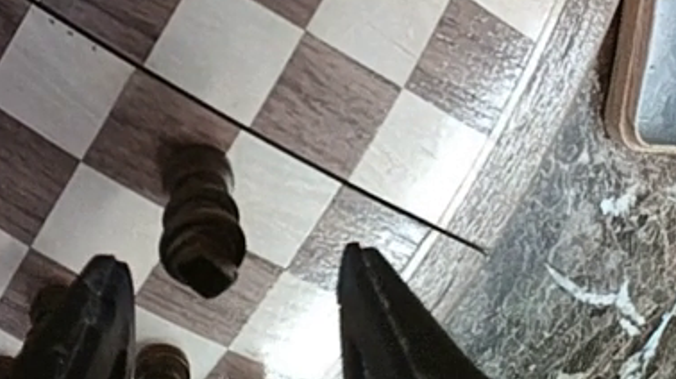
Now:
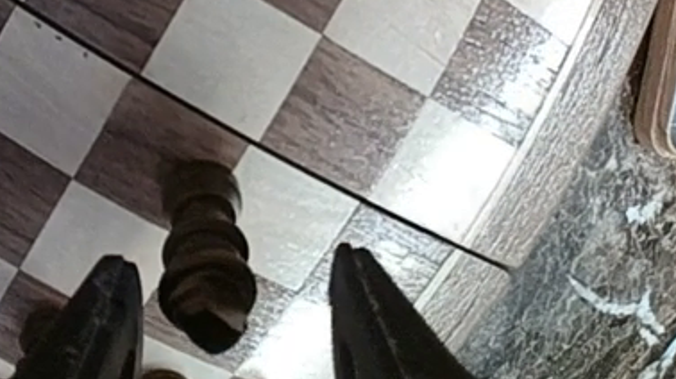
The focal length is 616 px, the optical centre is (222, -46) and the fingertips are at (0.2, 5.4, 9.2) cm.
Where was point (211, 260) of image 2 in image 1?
[206, 217]
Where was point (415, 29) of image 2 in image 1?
[390, 26]
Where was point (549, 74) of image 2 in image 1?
[516, 68]
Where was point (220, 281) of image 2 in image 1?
[214, 234]
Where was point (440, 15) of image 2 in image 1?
[412, 13]
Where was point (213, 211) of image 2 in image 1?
[208, 184]
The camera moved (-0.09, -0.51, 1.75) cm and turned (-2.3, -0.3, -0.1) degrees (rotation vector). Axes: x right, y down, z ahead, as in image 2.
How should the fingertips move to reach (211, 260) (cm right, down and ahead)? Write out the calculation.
Same point in image 1: (206, 217)
Lens distortion: too large to triangulate
Depth ≈ 9.1 cm
Right of the camera ≈ -0.2 cm
Down from the camera ≈ 4.9 cm
From the fingertips = (right, down, depth) - fingertips = (-0.2, 4.9, 9.1) - (0.2, 5.4, 9.2) = (-0.4, -0.5, -0.1) cm
If I closed now, would that point be between the fingertips? yes
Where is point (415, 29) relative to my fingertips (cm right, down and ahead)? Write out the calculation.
Same point in image 1: (390, 26)
Lens distortion: small
Without the rotation = (390, 26) rotated by (2.3, 0.3, 0.1) degrees = (393, 1)
Disparity in y = 1 - 29 = -28 px
Pixels from centre = 1 - (-46) = 47 px
Depth = (focal length * move down - pixels from centre * move ahead) / disparity = (616 * (-0.51) - 47 * 1.75) / (-28) = (-314.16 - 82.25) / (-28) = -396.41 / (-28) = 14.2 cm
Right of the camera ≈ 4.6 cm
Down from the camera ≈ 1.8 cm
From the fingertips = (right, down, depth) - fingertips = (4.6, 1.8, 14.2) - (0.2, 5.4, 9.2) = (4.4, -3.6, 5.0) cm
If I closed now, would that point be between the fingertips? no
